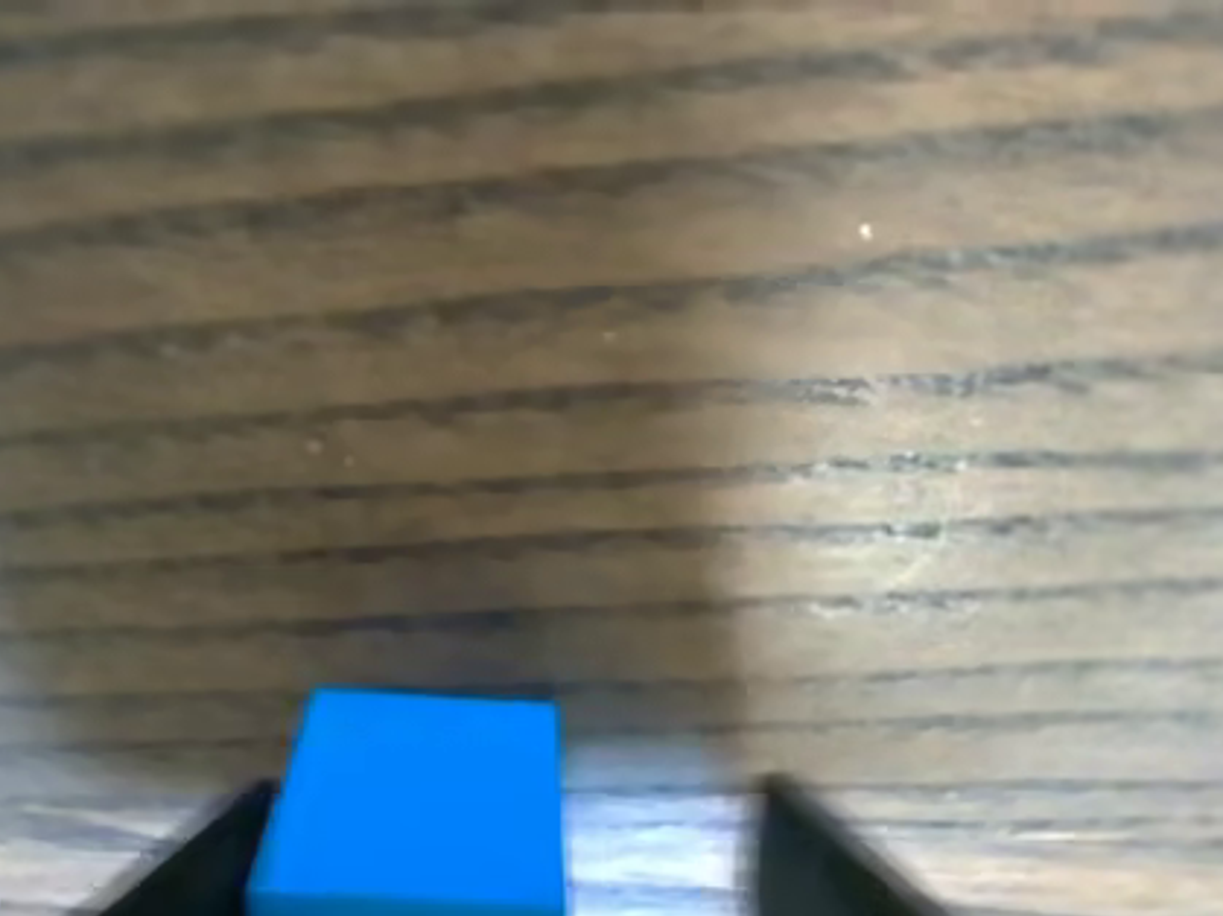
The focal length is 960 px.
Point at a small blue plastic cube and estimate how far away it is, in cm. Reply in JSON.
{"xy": [407, 888], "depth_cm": 7.7}
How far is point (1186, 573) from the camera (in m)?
0.096
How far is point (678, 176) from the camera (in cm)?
7.9
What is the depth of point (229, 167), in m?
0.080
